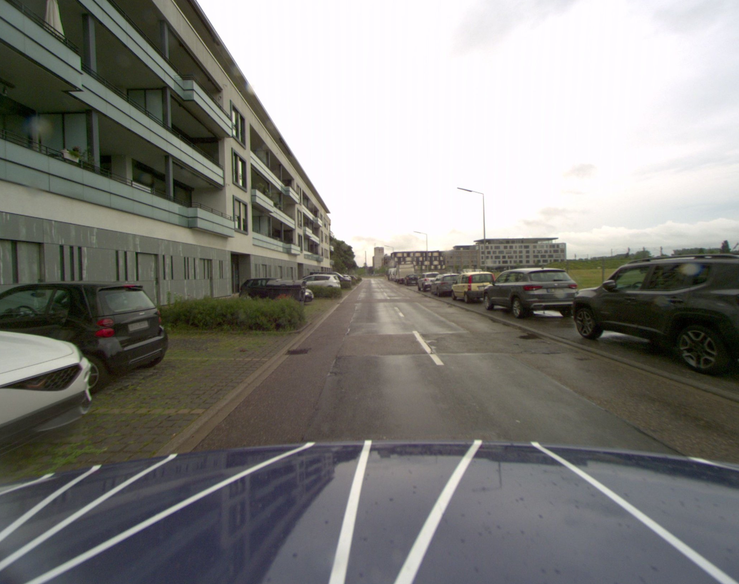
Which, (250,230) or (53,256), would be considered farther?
(250,230)

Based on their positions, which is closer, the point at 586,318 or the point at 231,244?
the point at 586,318

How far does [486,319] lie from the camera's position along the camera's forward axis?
38.3 ft

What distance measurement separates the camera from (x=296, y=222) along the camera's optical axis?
4411 centimetres

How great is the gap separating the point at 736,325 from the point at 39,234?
1594cm

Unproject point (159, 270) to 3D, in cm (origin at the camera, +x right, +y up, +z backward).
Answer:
(-1000, 102, -1537)

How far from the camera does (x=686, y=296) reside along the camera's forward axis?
4824 millimetres

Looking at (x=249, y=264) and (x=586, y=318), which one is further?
(x=249, y=264)

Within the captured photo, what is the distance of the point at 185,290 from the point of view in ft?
57.3

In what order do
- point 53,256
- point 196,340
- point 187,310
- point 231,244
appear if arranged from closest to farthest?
point 196,340 → point 187,310 → point 53,256 → point 231,244

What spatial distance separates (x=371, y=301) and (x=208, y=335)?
39.5 feet

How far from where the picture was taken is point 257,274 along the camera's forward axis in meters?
28.8

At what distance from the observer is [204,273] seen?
19720 mm

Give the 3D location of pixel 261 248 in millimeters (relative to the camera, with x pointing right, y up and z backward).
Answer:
(-10011, 4067, -29748)

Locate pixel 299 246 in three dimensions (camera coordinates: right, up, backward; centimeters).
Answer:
(-946, 611, -4332)

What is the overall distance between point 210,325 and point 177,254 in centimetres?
968

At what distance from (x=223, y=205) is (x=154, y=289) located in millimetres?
9419

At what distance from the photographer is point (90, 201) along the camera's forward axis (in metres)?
11.6

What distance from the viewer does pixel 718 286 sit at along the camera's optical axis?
14.5 feet

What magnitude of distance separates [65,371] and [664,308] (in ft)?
26.1

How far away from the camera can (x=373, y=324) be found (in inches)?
431

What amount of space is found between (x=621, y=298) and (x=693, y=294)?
128cm

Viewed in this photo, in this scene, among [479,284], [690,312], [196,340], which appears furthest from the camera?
[479,284]
